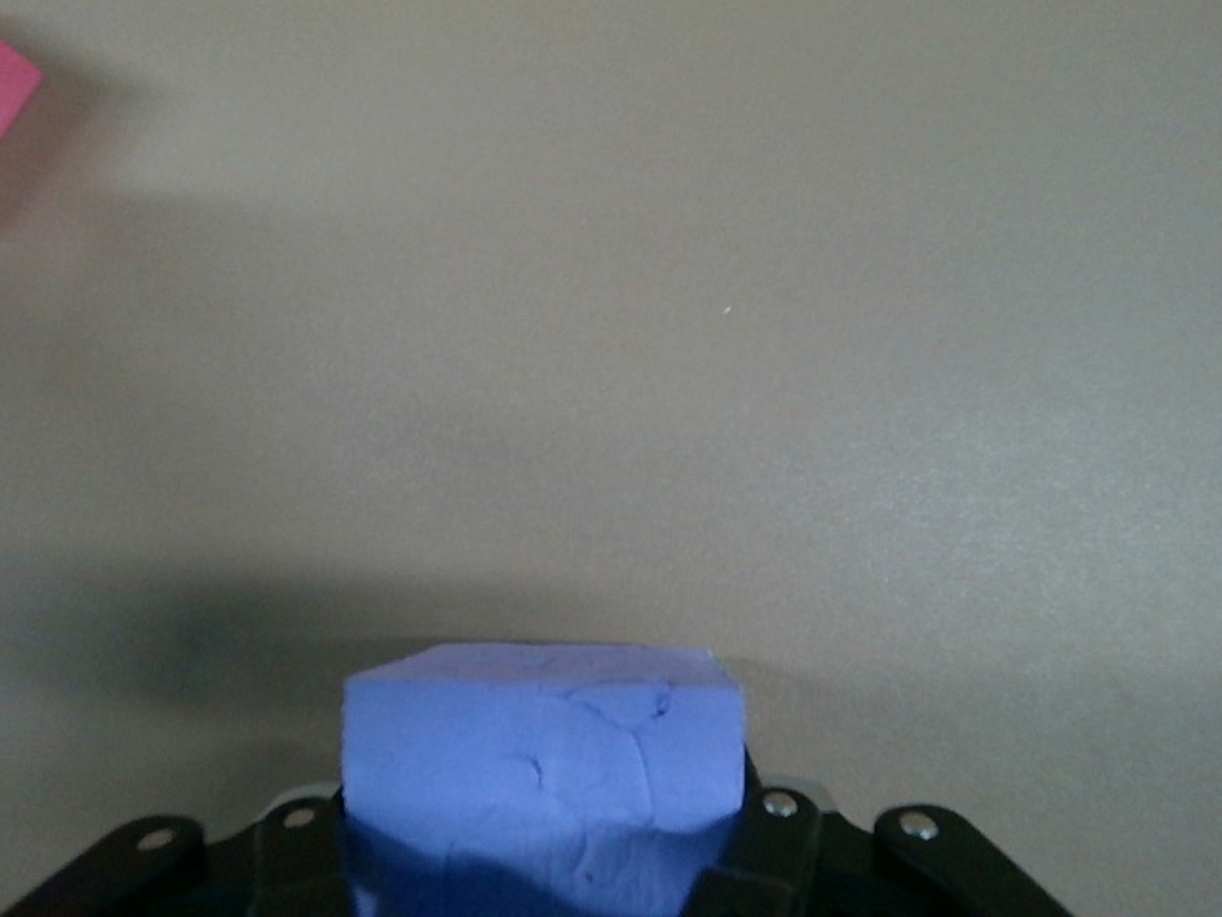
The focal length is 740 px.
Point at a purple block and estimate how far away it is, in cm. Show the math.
Pixel: (531, 782)
Opposite edges: (344, 780), (743, 780)
Apparent span = 743 - 344 = 399 px
Physical span ≈ 5.9 cm
Distance from the camera = focal length * physical span / apparent span = 740 * 5.9 / 399 = 10.9 cm
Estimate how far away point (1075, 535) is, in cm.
19.0
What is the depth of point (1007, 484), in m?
0.193
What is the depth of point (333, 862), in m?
0.098
